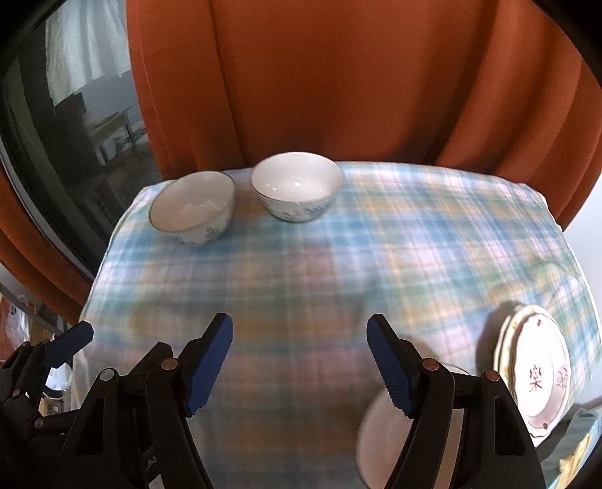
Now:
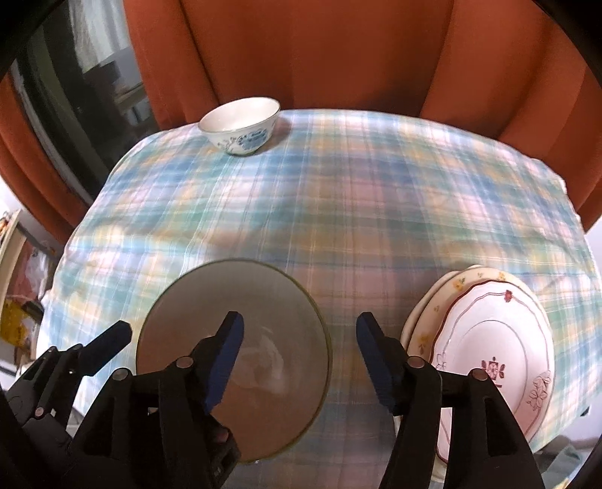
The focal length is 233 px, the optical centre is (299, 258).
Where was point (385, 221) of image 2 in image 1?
[450, 283]
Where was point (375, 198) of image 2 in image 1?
[437, 261]
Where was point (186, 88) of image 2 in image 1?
[203, 131]
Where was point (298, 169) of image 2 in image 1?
[365, 237]
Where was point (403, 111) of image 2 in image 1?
[422, 159]
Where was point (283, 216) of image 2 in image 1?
[375, 294]
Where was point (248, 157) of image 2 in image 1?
[306, 223]
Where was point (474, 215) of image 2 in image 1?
[498, 258]
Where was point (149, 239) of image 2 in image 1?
hidden
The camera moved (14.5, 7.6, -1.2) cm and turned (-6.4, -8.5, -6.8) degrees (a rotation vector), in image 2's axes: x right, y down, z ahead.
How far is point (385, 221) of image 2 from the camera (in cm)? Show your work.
Match in image 1: (450, 283)
Lens distortion: too large to triangulate
Depth by eye ≈ 25.6 cm
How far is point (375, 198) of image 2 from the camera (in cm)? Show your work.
Match in image 1: (437, 261)
Lens distortion: too large to triangulate
Depth by eye ≈ 27.5 cm
